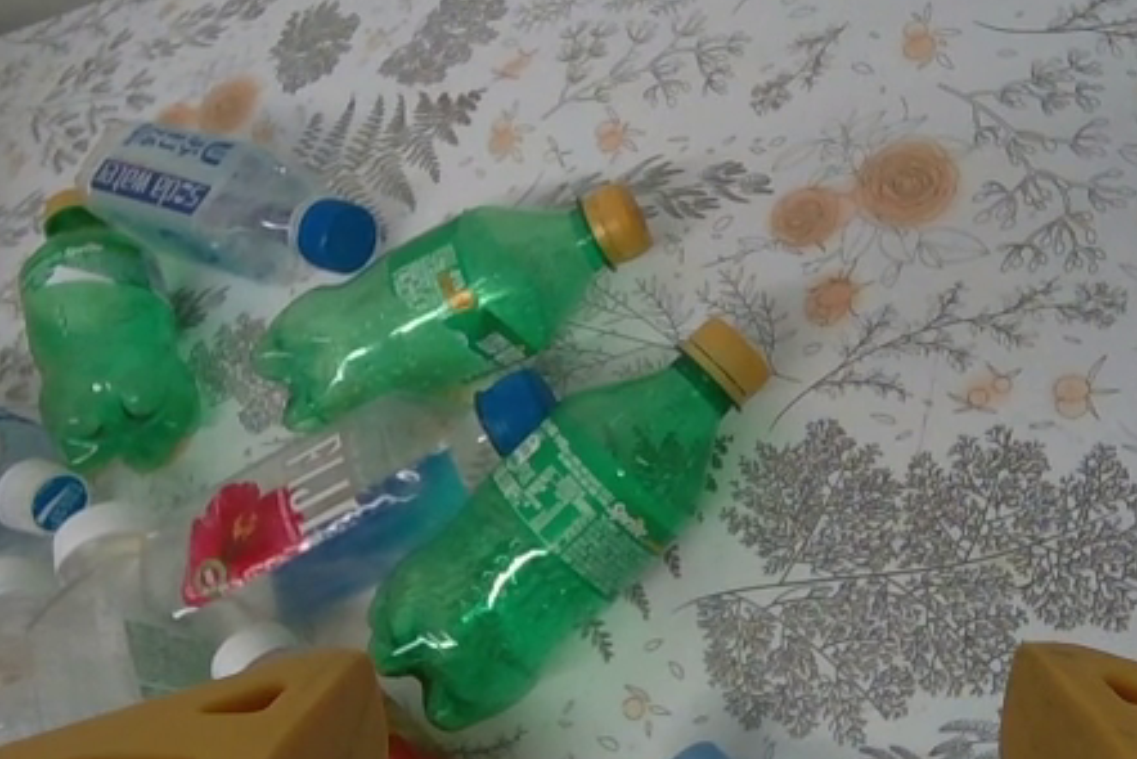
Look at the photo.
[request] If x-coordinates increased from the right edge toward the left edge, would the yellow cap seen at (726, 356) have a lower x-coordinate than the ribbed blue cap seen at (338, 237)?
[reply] Yes.
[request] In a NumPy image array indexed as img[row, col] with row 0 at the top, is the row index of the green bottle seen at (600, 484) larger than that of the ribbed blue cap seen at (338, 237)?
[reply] Yes.
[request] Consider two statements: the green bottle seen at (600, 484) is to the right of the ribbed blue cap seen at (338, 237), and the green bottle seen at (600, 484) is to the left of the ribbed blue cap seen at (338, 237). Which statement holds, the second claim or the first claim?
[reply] The first claim.
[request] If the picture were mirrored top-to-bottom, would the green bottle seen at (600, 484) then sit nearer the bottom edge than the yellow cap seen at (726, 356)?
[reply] No.
